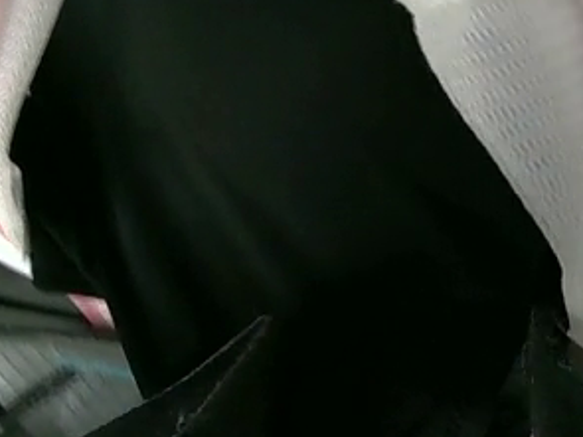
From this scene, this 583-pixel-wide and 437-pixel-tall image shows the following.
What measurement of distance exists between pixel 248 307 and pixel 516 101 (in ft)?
0.214

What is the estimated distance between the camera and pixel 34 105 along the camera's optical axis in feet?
0.533

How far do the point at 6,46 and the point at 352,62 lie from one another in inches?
2.49

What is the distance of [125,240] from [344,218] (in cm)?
4.5

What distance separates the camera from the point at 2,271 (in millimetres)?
215

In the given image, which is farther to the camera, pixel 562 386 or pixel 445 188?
pixel 445 188

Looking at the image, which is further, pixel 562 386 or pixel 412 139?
pixel 412 139

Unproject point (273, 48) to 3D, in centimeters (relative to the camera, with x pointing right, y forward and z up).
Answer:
(-0.3, 13.7, 3.0)

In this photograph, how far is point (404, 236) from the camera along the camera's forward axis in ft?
0.462

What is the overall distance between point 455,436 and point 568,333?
0.033 meters

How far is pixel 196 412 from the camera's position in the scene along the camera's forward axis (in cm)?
10.0

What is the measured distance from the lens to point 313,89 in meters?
0.137

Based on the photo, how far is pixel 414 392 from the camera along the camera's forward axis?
145 millimetres

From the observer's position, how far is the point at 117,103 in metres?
0.151

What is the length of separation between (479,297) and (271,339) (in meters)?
0.039

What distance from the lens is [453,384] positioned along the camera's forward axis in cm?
14.4

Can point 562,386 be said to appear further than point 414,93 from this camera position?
No

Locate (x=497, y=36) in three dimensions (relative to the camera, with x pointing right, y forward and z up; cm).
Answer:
(3.1, 11.2, 2.7)

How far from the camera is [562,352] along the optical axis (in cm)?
11.8

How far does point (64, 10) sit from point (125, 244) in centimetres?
4.5

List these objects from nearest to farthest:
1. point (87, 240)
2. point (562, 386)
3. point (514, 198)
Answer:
point (562, 386)
point (514, 198)
point (87, 240)

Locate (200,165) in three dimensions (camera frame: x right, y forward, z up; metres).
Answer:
(-0.016, 0.146, 0.010)

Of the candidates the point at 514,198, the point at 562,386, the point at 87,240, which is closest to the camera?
the point at 562,386
